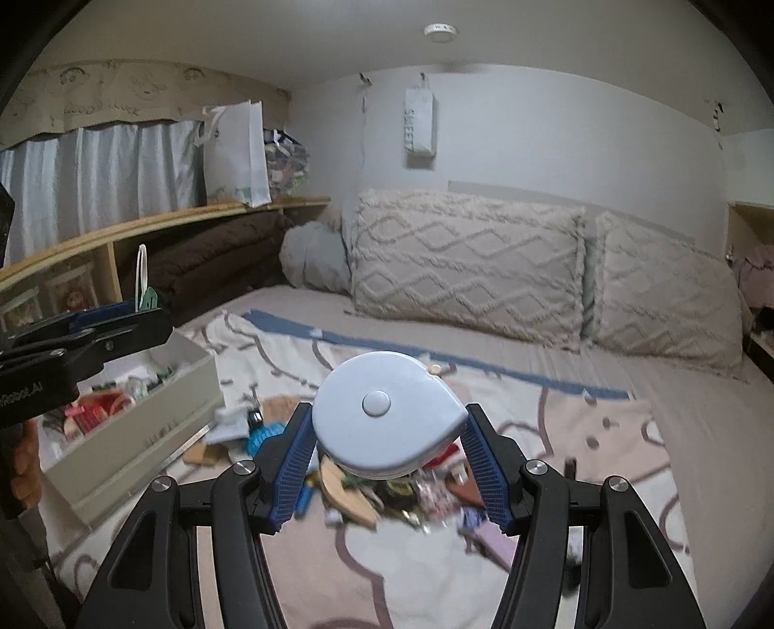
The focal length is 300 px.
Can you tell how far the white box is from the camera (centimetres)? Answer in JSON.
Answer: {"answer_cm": 28.2}
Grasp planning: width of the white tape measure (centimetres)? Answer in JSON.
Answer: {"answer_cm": 4.7}
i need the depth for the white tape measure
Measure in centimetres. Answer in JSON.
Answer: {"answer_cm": 10.3}
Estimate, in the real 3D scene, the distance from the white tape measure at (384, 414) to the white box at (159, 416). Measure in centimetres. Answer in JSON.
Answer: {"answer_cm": 34.6}
